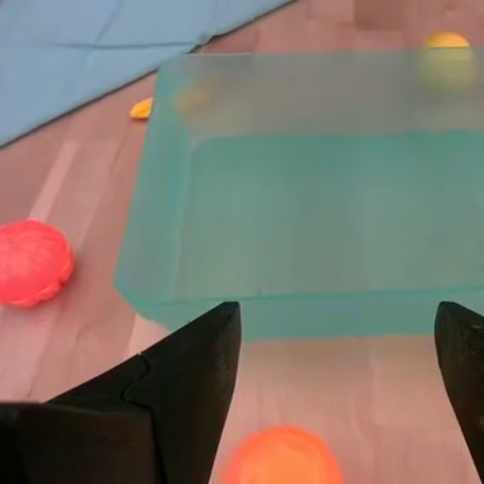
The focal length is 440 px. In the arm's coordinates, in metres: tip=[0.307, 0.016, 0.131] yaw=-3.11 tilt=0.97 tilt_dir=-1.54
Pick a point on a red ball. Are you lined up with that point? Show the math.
Red ball: at (23, 262)
Spot straight below the gripper: (324, 441)
Gap right in the image ~ -0.167 m
Gap up in the image ~ 0.086 m
Image right, in the arm's axes = (cos(yaw), sin(yaw)) = (cos(-3.11), sin(-3.11)) = (-1.000, -0.032)
Image up, in the arm's axes = (-sin(yaw), cos(yaw)) = (0.032, -1.000)
Move = gap right * image right + gap up * image up = -0.167 * (-1.000, -0.032) + 0.086 * (0.032, -1.000) = (0.170, -0.081) m
Goal = tip + move = (0.307, 0.016) + (0.170, -0.081) = (0.477, -0.065) m
Distance to move = sqrt(0.170**2 + (-0.081)**2) = 0.188 m
Lined up (within 0.02 m)? 0.188 >= 0.02, so no
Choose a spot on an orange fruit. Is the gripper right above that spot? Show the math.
Orange fruit: at (281, 455)
Spot straight below the gripper: (324, 441)
Gap right in the image ~ -0.019 m
Gap up in the image ~ -0.013 m
Image right, in the arm's axes = (cos(yaw), sin(yaw)) = (cos(-3.11), sin(-3.11)) = (-1.000, -0.032)
Image up, in the arm's axes = (-sin(yaw), cos(yaw)) = (0.032, -1.000)
Move = gap right * image right + gap up * image up = -0.019 * (-1.000, -0.032) + (-0.013) * (0.032, -1.000) = (0.019, 0.014) m
Goal = tip + move = (0.307, 0.016) + (0.019, 0.014) = (0.326, 0.030) m
Distance to move = sqrt(0.019**2 + 0.014**2) = 0.024 m
Lined up (within 0.02 m)? 0.024 >= 0.02, so no
